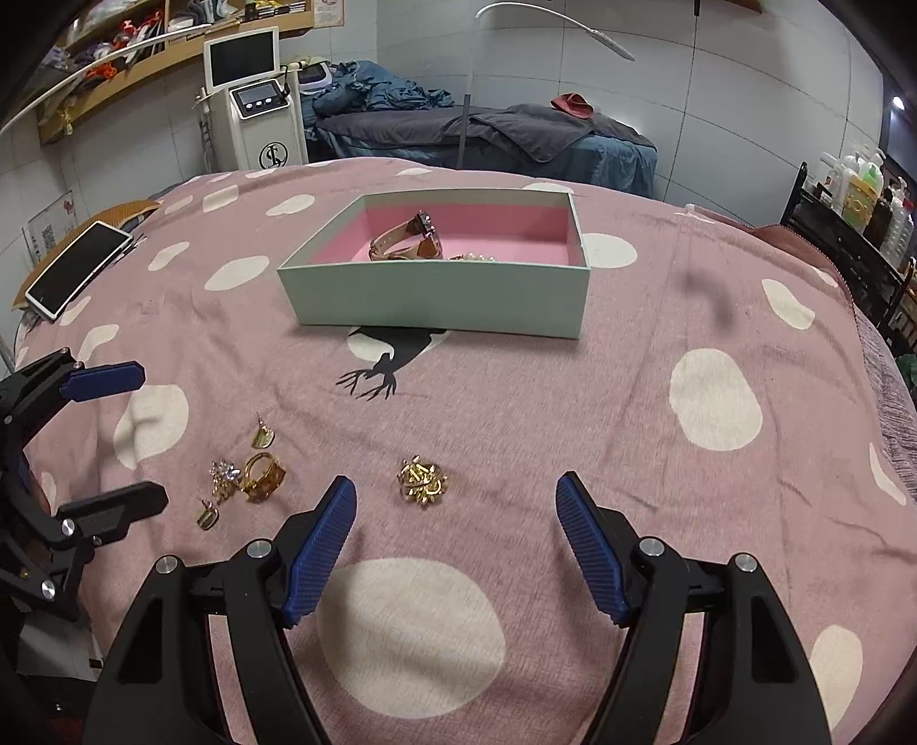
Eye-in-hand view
Give me the width of the gold brooch @ (422, 482), please.
A. 2 cm B. 18 cm C. 4 cm D. 9 cm
A

